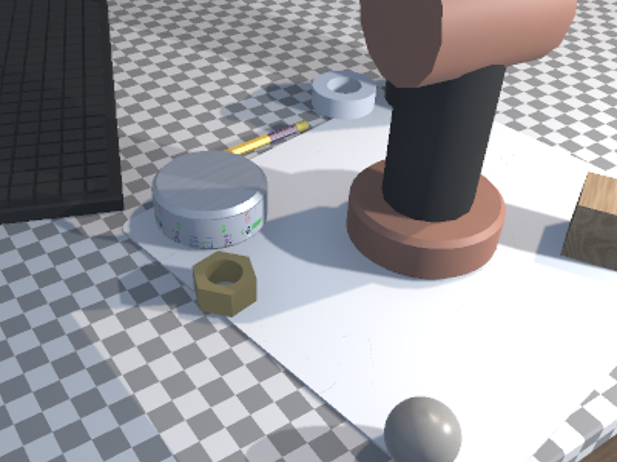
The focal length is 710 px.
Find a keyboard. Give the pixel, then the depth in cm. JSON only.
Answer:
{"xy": [40, 116], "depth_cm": 62.2}

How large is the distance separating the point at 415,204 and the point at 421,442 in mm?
179

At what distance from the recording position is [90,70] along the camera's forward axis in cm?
68.7

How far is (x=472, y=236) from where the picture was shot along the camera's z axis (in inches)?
18.88

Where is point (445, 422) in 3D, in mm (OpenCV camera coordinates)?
(68, 96, 358)

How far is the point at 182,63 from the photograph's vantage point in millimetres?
741

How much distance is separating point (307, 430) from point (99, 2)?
2.035ft

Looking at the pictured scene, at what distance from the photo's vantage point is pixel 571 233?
50.9cm

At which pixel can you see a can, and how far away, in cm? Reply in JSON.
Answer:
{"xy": [210, 199], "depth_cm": 49.9}

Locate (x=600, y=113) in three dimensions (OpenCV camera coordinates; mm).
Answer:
(275, -111, 690)

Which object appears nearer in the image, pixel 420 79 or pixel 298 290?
pixel 420 79

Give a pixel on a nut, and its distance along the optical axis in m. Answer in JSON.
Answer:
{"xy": [219, 273], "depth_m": 0.479}

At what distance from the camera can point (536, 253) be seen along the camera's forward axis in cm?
52.3

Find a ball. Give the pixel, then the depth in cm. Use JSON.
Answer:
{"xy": [423, 435], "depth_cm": 35.4}

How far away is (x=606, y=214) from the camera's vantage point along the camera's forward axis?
490mm

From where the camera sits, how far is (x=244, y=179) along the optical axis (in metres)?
0.52

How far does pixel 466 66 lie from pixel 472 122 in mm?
46

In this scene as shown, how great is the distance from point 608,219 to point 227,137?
1.040 ft

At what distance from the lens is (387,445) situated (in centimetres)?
36.7
